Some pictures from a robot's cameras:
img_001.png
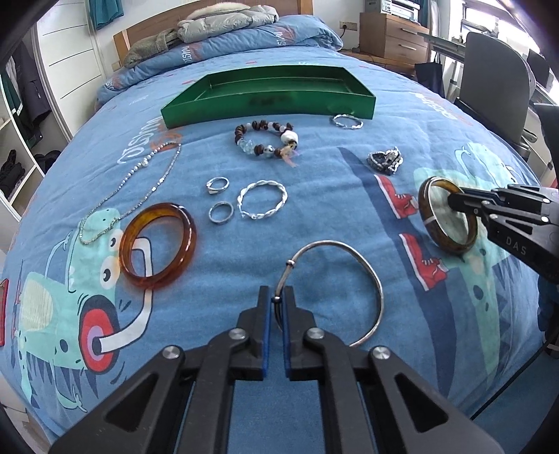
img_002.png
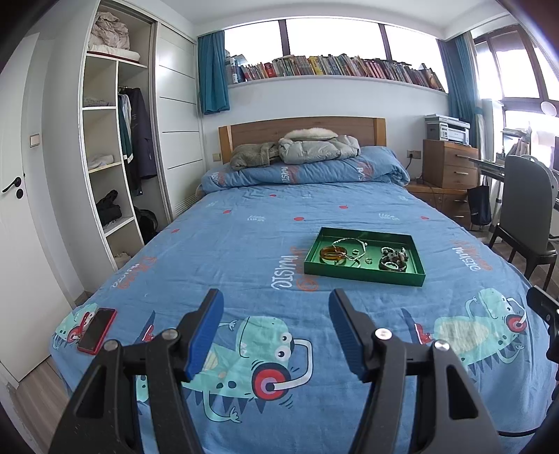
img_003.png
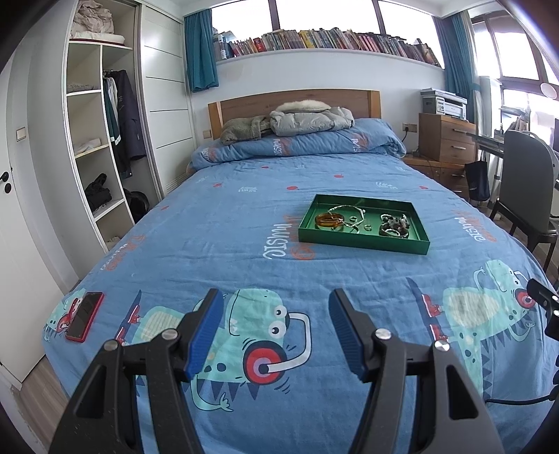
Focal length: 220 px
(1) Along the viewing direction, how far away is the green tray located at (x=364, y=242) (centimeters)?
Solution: approximately 43.0 cm
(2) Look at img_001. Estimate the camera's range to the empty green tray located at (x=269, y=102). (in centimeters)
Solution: approximately 23.6 cm
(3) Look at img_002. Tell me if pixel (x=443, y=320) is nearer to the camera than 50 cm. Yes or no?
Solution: yes
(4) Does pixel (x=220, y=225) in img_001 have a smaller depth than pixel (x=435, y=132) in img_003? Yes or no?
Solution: yes
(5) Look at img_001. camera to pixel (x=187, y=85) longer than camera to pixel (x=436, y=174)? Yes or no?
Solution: yes
